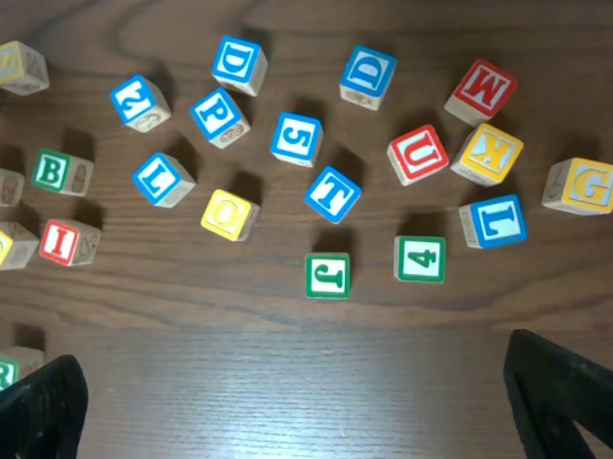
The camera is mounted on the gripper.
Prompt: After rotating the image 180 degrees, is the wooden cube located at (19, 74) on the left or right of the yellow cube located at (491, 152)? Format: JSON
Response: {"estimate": "right"}

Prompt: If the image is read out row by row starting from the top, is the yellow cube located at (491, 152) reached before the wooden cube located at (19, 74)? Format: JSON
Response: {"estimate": "no"}

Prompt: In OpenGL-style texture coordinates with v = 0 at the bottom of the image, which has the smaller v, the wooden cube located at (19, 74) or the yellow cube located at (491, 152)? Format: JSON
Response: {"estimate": "the yellow cube"}

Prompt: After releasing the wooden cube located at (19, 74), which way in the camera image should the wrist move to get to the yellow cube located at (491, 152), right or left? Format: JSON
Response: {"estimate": "right"}

